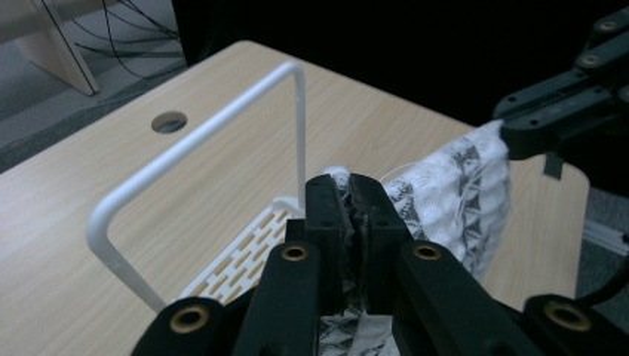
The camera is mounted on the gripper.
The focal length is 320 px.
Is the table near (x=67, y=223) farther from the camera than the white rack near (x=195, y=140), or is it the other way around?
the table
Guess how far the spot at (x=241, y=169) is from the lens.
39.9 centimeters
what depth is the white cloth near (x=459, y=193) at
11.9 centimeters
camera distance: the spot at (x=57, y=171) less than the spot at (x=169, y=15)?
yes
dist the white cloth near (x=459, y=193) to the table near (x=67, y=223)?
38.8 centimeters
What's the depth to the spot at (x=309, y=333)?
4.7 centimeters
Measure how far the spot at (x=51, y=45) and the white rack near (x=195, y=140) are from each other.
168.5 centimeters
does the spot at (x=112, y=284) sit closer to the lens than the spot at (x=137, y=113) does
yes
